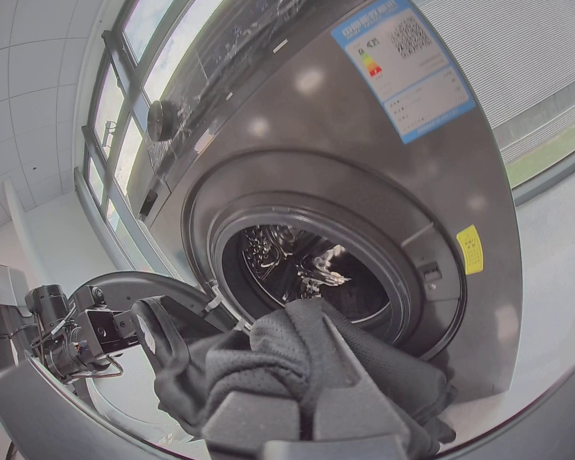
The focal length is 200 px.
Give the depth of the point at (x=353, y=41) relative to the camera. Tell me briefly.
Depth: 108mm.
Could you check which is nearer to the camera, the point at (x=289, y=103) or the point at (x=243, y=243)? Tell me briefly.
The point at (x=289, y=103), by the look of it.
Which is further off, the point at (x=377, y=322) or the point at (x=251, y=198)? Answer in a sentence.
The point at (x=377, y=322) is farther.
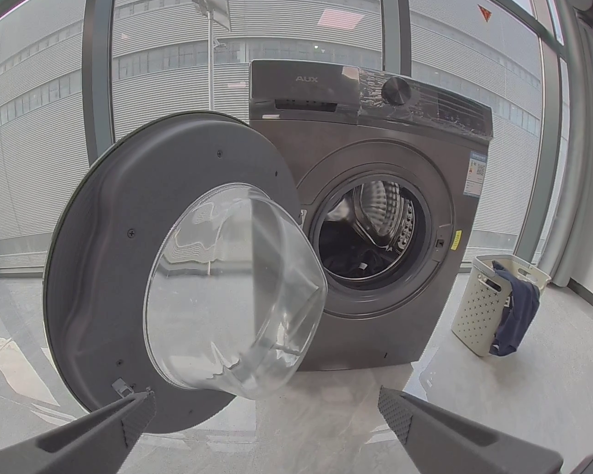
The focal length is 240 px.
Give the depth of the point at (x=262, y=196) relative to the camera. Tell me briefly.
Depth: 330mm.
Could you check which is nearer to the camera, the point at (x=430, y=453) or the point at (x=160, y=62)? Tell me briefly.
The point at (x=430, y=453), by the look of it.
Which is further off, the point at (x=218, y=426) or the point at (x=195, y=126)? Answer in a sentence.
The point at (x=218, y=426) is farther.
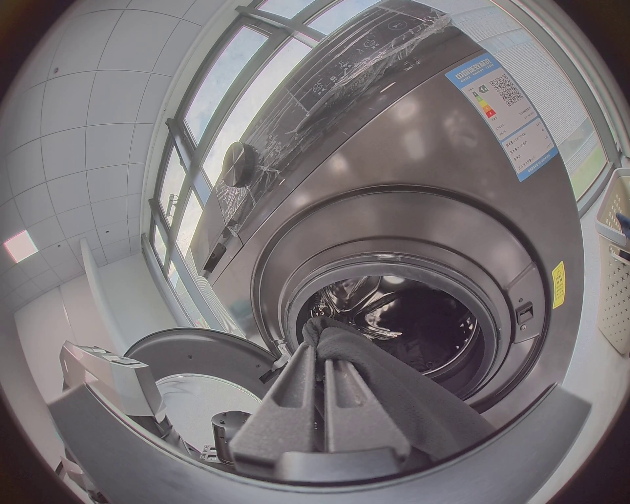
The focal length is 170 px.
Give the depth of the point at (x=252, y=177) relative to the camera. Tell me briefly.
Depth: 192mm.
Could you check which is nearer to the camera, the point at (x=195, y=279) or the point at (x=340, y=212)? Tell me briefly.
The point at (x=340, y=212), by the look of it.
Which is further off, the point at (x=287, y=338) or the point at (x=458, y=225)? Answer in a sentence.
The point at (x=287, y=338) is farther.
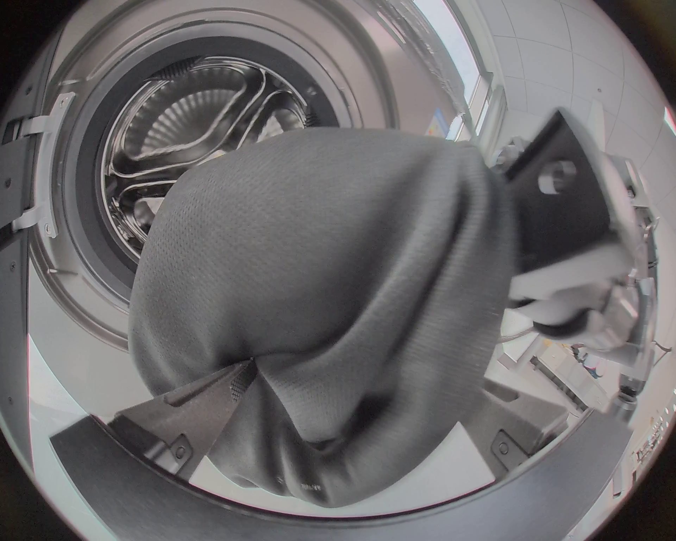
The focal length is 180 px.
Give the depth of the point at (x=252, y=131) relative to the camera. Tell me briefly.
Depth: 323mm.
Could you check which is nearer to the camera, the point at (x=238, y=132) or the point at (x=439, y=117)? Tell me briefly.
The point at (x=439, y=117), by the look of it.
